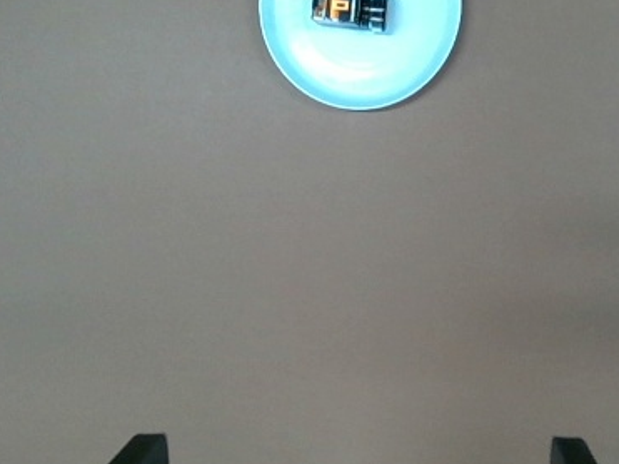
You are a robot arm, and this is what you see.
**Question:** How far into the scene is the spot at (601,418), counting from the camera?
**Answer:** About 60.9 centimetres from the camera.

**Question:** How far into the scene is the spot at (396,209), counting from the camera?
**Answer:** About 62.1 centimetres from the camera.

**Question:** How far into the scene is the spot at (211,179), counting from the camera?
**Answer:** About 65.6 centimetres from the camera.

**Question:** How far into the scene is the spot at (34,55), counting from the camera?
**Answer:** About 67.5 centimetres from the camera.

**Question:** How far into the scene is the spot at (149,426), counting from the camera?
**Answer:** About 71.3 centimetres from the camera.

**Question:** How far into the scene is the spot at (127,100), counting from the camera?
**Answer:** About 66.1 centimetres from the camera.

